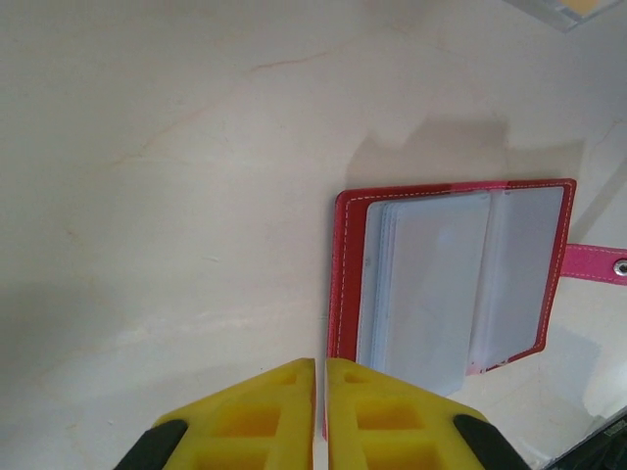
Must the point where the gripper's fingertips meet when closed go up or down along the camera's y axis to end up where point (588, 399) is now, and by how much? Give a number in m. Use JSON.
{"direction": "down", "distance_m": 0.108}

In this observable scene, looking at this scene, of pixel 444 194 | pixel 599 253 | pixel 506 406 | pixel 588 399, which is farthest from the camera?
pixel 588 399

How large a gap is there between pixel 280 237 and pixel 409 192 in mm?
55

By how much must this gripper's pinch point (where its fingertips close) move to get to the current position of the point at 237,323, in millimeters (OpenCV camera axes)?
(-27, -6, 33)

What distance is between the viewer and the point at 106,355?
0.106 m

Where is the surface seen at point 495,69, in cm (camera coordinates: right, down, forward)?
(7.7, -7.0, 16.3)

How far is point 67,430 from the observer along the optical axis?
105 millimetres

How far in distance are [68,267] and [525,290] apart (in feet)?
0.681

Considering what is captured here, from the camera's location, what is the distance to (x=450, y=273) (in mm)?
159

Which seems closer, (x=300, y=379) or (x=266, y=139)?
(x=300, y=379)

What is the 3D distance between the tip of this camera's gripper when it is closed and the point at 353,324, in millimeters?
52

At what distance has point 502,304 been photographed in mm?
195

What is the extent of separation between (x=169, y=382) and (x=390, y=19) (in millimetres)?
138

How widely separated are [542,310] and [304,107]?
19.0cm

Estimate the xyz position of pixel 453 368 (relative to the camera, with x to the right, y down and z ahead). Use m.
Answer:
(0.065, 0.063, 0.179)

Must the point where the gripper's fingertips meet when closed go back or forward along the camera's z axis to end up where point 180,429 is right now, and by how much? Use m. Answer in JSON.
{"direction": "back", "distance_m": 0.032}

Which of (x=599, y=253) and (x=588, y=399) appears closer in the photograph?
(x=599, y=253)

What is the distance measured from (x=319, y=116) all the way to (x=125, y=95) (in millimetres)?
57

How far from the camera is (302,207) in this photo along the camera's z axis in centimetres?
12.8

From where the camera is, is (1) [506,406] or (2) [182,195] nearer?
(2) [182,195]

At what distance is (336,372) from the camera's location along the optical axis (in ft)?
0.265

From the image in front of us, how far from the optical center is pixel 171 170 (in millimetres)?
104

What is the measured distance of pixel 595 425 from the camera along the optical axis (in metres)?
0.356

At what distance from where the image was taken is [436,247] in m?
0.151

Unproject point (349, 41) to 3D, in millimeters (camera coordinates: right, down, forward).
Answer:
(11, -62, 123)

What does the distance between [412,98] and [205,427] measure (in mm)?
127

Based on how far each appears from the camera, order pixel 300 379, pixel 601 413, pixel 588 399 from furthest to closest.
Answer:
1. pixel 601 413
2. pixel 588 399
3. pixel 300 379
